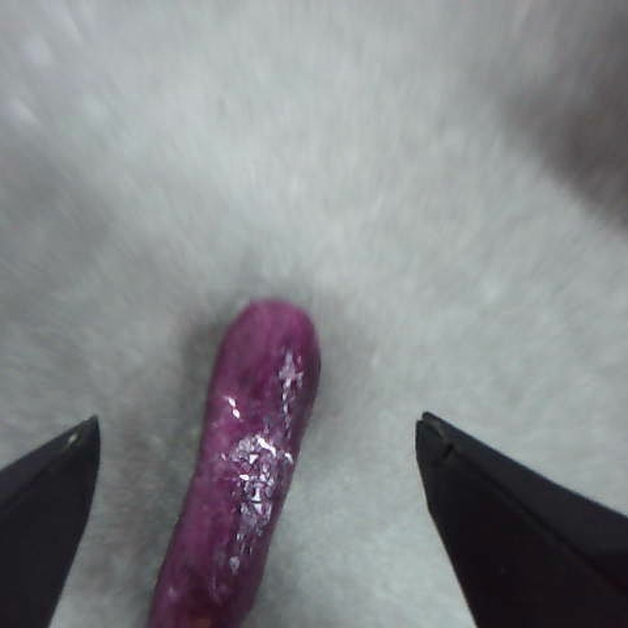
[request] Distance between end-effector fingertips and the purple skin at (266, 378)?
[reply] About 0.08 metres from the purple skin.
